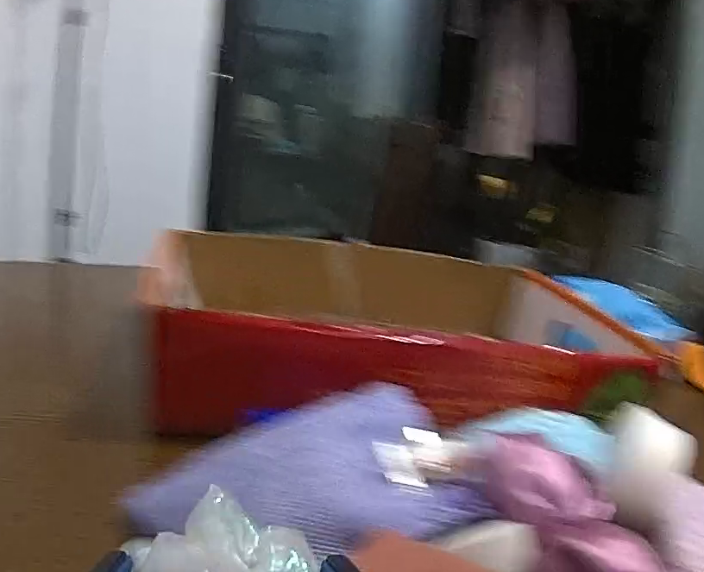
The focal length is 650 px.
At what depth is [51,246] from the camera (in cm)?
175.9

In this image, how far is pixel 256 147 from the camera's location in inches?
78.00

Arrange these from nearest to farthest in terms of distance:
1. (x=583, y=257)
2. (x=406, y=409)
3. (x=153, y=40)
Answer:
(x=406, y=409)
(x=153, y=40)
(x=583, y=257)

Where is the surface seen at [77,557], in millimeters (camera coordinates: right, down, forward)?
(-95, 93, 195)

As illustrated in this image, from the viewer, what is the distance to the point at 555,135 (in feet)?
9.966

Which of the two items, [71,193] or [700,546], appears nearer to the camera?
[700,546]

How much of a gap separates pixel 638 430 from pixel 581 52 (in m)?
3.207

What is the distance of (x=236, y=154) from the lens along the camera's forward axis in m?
1.911

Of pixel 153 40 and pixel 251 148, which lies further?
pixel 251 148

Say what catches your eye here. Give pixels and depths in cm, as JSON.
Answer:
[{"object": "lilac cloth", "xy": [303, 464], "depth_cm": 22.5}, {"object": "open red cardboard box", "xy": [364, 361], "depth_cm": 31.6}]

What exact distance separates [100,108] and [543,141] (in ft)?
7.021

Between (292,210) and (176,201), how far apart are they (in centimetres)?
41.2

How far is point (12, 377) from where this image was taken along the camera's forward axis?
323mm

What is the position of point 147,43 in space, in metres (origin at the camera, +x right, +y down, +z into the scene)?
(-0.538, -0.708, 1.679)

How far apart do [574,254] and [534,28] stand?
1.369m

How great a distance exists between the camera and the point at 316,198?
6.876 ft

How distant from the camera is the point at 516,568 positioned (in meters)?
0.209

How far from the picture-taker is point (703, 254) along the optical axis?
230.8 cm
